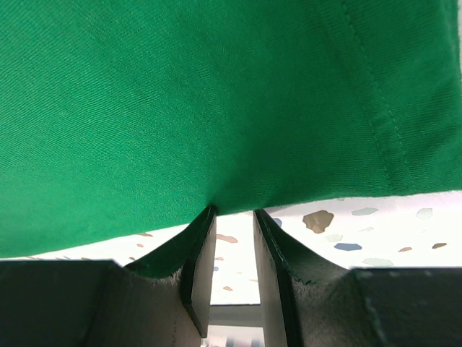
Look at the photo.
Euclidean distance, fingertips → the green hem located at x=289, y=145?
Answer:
About 61 mm.
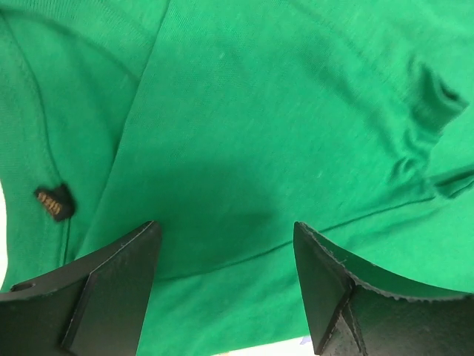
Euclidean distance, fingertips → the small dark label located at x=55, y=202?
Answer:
About 80 mm.
